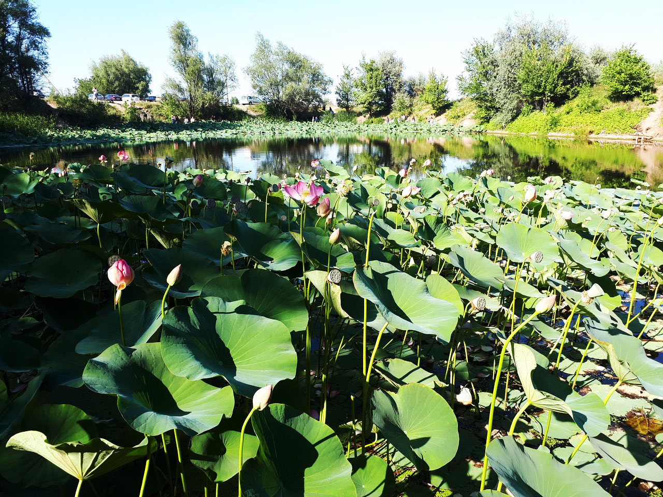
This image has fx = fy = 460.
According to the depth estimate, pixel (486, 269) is 209 centimetres from the camera.
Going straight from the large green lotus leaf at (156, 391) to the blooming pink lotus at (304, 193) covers 100 centimetres.
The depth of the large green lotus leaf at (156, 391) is 162 centimetres.
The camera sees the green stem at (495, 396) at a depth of 177 centimetres.
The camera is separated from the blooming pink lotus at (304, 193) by 206 centimetres.
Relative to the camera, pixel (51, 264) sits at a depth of 195 centimetres.
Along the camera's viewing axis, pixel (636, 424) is 202 centimetres out.
